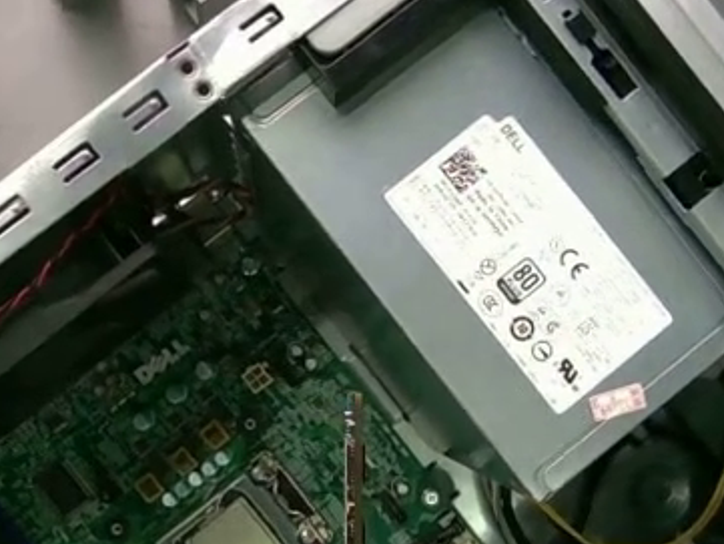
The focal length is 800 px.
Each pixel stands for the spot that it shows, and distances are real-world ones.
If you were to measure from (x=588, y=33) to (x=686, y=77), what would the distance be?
0.092 feet

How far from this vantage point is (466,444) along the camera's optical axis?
260 millimetres

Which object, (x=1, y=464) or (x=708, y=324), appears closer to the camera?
(x=708, y=324)

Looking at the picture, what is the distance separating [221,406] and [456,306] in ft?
0.53

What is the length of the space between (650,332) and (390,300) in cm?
7.3

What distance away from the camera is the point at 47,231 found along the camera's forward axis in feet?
0.65

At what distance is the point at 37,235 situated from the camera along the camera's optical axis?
0.647 feet

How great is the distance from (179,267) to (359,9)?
0.11 meters

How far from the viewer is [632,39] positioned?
0.22 meters

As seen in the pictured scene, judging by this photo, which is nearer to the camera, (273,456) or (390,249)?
(390,249)

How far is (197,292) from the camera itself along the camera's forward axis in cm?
35.3

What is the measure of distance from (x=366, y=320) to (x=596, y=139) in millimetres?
98

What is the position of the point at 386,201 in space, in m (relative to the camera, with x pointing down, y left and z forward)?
(-0.019, -0.006, 0.222)

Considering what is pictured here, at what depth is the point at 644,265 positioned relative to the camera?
22.8cm

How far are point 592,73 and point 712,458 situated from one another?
0.746ft

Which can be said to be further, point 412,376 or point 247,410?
point 247,410

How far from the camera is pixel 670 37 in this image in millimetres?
219

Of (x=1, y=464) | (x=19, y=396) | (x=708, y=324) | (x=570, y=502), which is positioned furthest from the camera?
(x=570, y=502)

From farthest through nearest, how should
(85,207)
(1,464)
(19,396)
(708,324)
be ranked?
1. (1,464)
2. (19,396)
3. (708,324)
4. (85,207)

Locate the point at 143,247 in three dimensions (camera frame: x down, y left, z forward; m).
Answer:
(-0.006, 0.059, 0.214)

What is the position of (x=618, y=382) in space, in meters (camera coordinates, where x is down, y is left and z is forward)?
(0.031, -0.070, 0.222)

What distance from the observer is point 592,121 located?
0.23 metres

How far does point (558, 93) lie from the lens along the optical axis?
231 mm
